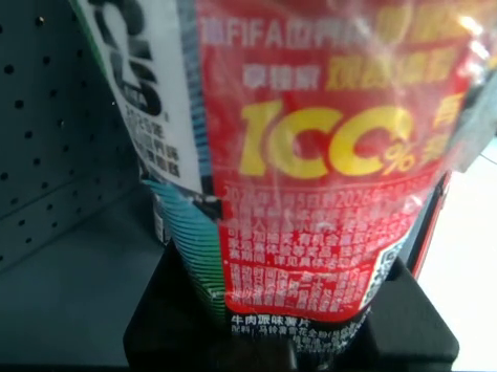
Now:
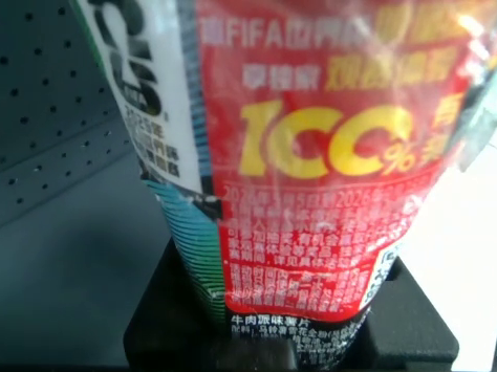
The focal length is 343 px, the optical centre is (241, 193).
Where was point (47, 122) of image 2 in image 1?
[60, 161]
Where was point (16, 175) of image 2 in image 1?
[26, 215]
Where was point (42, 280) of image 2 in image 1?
[52, 326]
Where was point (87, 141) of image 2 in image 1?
[99, 177]
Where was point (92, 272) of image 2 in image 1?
[104, 317]
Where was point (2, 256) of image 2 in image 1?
[10, 300]
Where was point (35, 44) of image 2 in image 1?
[51, 86]
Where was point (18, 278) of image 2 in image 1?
[27, 324]
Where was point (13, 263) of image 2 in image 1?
[21, 308]
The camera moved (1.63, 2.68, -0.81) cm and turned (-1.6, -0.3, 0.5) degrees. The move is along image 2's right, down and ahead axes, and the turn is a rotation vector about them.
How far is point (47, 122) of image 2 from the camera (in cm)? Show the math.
Match in image 1: (60, 161)
Lens distortion: small
Corrected for the turn = (60, 161) rotated by (1.6, 0.3, -0.5) degrees = (61, 153)
Shift in y = 153 - 122 = 31 px
Pixels from centre = 153 - 193 = -40 px
Depth = (focal length * move down - pixels from centre * move ahead) / shift = (343 * 2.68 - (-40) * (-0.81)) / 31 = (919.24 - 32.4) / 31 = 886.84 / 31 = 28.6 cm
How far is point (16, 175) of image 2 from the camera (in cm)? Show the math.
Match in image 1: (26, 215)
Lens distortion: small
Corrected for the turn = (26, 215) rotated by (1.6, 0.3, -0.5) degrees = (29, 207)
Shift in y = 207 - 175 = 32 px
Pixels from centre = 207 - 193 = 14 px
Depth = (focal length * move down - pixels from centre * move ahead) / shift = (343 * 2.68 - 14 * (-0.81)) / 32 = (919.24 - (-11.34)) / 32 = 930.58 / 32 = 29.1 cm
